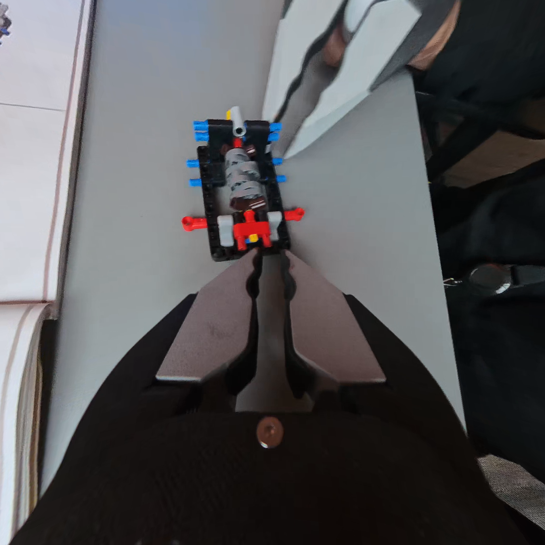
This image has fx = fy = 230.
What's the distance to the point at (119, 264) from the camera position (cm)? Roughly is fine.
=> 15 centimeters
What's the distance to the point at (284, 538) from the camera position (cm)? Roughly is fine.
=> 4 centimeters
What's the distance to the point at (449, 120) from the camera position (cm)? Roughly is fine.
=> 52 centimeters
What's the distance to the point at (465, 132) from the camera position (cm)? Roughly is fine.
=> 36 centimeters
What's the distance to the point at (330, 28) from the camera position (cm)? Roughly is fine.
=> 14 centimeters
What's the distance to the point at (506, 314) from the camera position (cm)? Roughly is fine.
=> 20 centimeters
